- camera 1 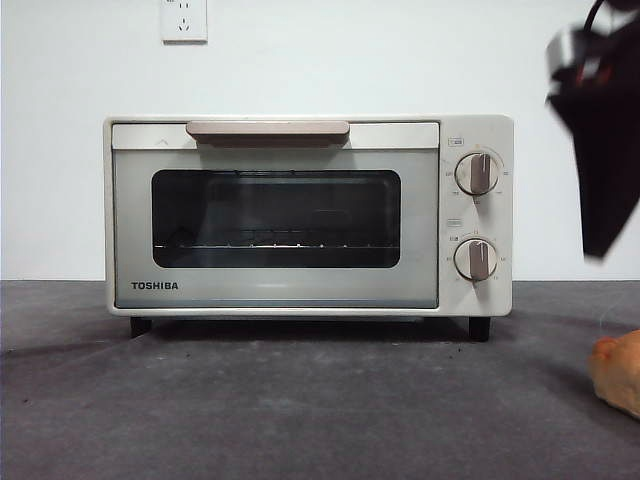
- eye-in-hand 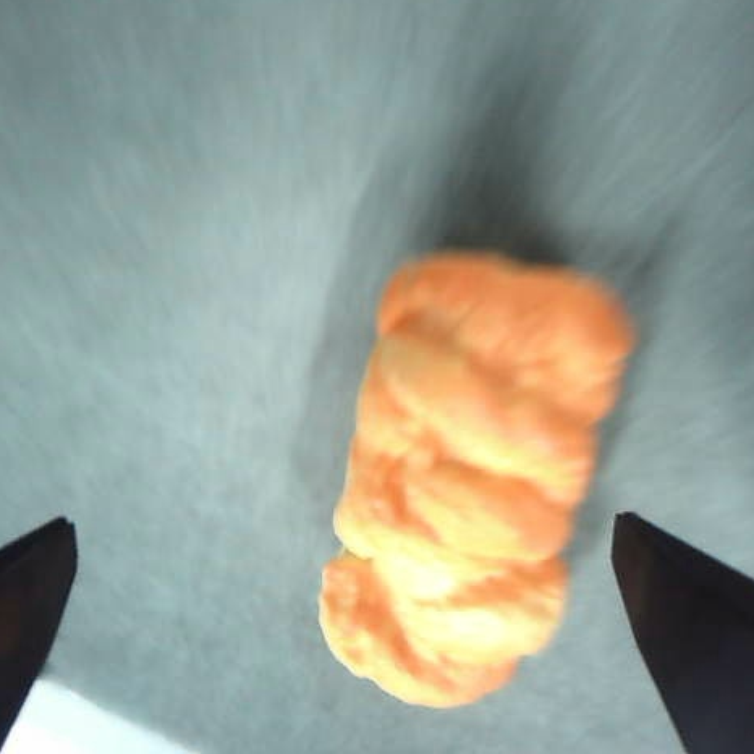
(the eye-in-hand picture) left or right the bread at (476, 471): right
